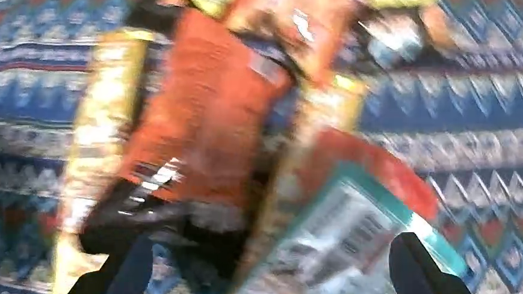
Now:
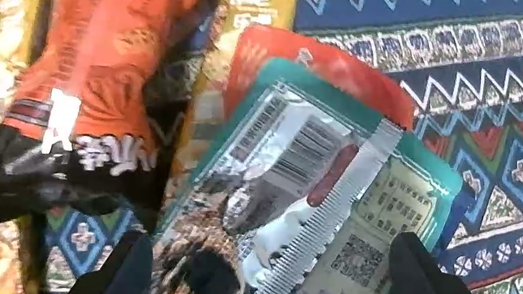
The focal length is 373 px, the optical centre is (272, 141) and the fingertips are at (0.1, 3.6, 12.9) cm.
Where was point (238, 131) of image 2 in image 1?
[313, 214]
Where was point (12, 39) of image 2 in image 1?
[113, 91]
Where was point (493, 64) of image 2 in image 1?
[506, 169]
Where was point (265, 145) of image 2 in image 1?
[333, 227]
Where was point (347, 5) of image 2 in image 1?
[399, 110]
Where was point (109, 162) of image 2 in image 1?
[211, 222]
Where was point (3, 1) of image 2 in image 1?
[101, 50]
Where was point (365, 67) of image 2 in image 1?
[406, 168]
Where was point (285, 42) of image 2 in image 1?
[351, 147]
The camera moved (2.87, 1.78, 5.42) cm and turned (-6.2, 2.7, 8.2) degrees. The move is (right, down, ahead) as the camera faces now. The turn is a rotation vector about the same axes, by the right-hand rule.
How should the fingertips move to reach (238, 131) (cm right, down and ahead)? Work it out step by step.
In image 1: (313, 214)
Lens distortion: small
With the camera's turn undone = (313, 214) rotated by (6.2, -2.7, -8.2) degrees = (302, 168)
Disparity in x = 302 - 238 = 64 px
Pixels from centre = 302 - 272 = 30 px
Depth = (focal length * move right - pixels from centre * move ahead) / disparity = (373 * 2.87 - 30 * 5.42) / 64 = (1070.51 - 162.6) / 64 = 907.91 / 64 = 14.2 cm
Right of the camera = (x - centre x) * depth / focal length = (238 - 272) * 14.2 / 373 = -1.3 cm
Down from the camera = (y - centre y) * depth / focal length = (131 - 141) * 14.2 / 373 = -0.4 cm
From the fingertips = (right, down, depth) - fingertips = (-1.3, -0.4, 14.2) - (0.1, 3.6, 12.9) = (-1.4, -4.0, 1.3) cm
Between the fingers? no
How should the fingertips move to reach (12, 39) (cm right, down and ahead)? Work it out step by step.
In image 1: (113, 91)
Lens distortion: too large to triangulate
Depth by eye ~ 18.0 cm
Right of the camera ~ -15.8 cm
Down from the camera ~ -6.3 cm
From the fingertips = (right, down, depth) - fingertips = (-15.8, -6.3, 18.0) - (0.1, 3.6, 12.9) = (-15.9, -9.9, 5.1) cm
Between the fingers? no
